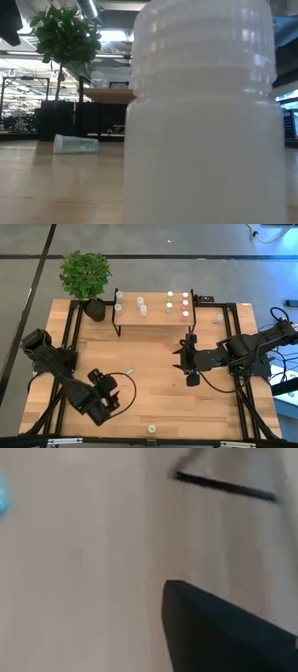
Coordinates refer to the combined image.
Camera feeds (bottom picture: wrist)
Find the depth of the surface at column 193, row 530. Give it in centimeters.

52.4 cm

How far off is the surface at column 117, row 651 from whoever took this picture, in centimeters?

42.5 cm

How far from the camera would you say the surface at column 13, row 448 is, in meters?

0.449 m

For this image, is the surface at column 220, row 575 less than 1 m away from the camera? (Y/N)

Y

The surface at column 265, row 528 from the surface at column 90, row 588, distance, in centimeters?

24.1 cm

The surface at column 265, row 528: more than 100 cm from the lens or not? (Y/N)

N

